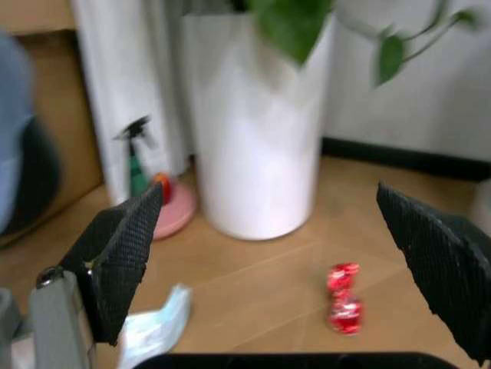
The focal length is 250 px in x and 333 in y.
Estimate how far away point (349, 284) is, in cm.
50.9
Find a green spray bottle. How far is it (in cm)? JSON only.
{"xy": [139, 182], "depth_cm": 70.3}
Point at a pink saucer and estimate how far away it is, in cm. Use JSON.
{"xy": [176, 214], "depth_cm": 74.9}
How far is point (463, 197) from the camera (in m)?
0.772
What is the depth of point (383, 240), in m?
0.656
